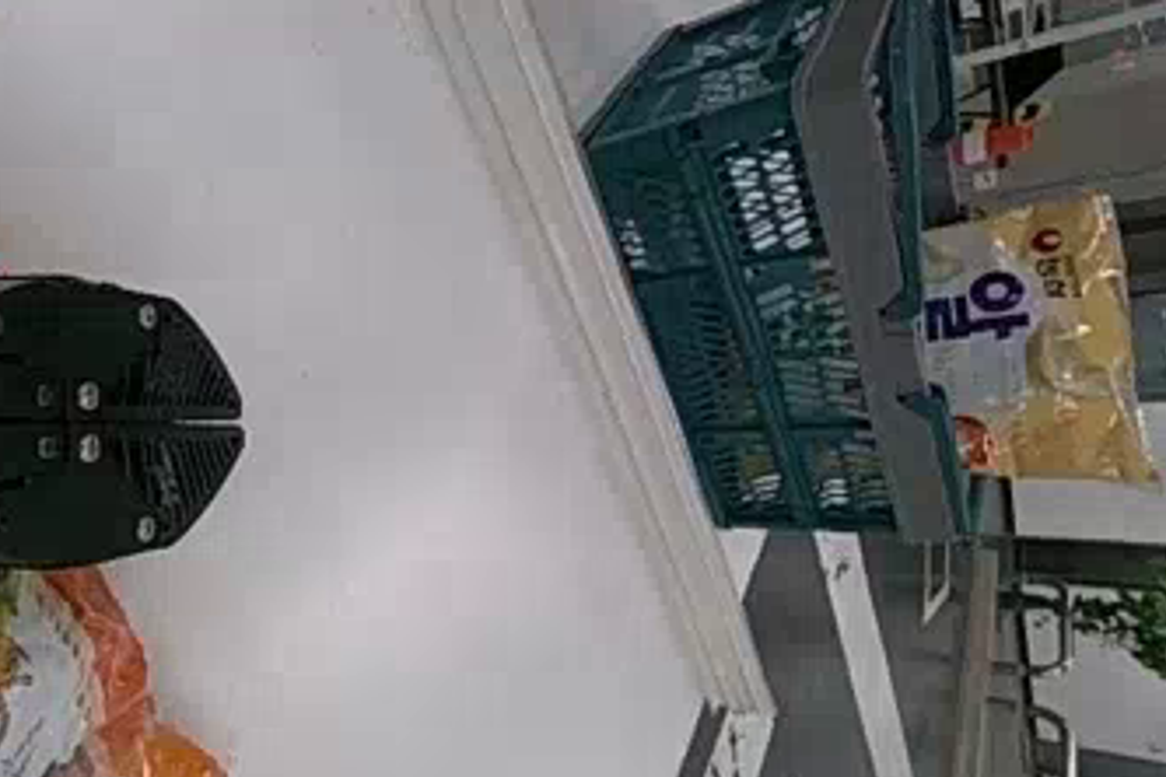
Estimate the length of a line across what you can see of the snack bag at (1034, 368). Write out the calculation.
Physical size ≈ 16.9 cm
Opposite edges: (1010, 212), (1051, 478)
Apparent size = √((1051 - 1010)² + (478 - 212)²) = 269 px
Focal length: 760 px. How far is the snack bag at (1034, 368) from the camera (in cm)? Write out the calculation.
Distance from the camera = focal length × physical size / apparent size = 760 × 16.9 / 269 = 47.7 cm
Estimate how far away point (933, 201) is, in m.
0.507
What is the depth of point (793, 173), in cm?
36.2
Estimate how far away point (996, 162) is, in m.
3.222
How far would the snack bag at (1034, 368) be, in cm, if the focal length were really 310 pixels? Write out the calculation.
Distance from the camera = focal length × physical size / apparent size = 310 × 16.9 / 269 = 19.5 cm
